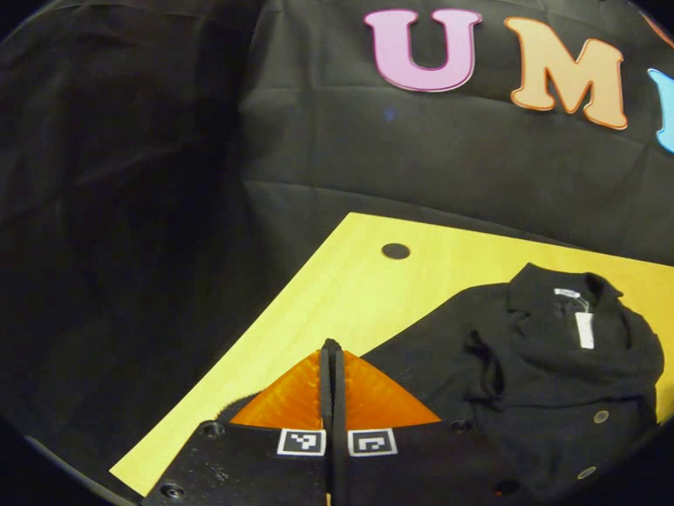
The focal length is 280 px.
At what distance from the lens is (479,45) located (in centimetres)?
41.4

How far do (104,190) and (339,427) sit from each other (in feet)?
1.672

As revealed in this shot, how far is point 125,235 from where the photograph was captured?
0.419 meters

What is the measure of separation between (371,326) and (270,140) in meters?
0.731

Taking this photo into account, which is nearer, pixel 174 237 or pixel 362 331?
pixel 362 331

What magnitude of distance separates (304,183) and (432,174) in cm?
40.2

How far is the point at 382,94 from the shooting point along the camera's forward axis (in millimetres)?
618

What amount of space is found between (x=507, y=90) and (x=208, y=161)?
810 mm

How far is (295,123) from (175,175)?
418 mm

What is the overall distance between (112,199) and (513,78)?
0.905 metres

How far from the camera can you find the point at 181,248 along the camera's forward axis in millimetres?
617

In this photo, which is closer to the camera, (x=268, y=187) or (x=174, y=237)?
(x=174, y=237)

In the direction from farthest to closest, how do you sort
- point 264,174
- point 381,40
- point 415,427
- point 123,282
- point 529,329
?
point 264,174 > point 381,40 > point 123,282 > point 529,329 > point 415,427

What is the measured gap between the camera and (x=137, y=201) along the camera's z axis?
430 mm

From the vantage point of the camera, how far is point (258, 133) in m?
0.785

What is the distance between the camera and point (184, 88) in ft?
1.446

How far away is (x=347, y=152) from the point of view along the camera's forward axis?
29.59 inches

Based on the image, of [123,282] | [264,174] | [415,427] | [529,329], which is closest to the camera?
[415,427]

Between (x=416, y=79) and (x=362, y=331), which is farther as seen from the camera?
(x=416, y=79)

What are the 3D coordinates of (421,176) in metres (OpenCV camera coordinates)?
(0.230, -0.231, 0.695)

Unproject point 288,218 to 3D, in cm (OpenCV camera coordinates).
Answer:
(-16.9, -13.4, 93.4)

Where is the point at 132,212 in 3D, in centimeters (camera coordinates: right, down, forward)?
(-39.8, -8.1, 42.3)

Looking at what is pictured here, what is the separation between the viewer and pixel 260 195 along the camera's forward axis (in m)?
0.908
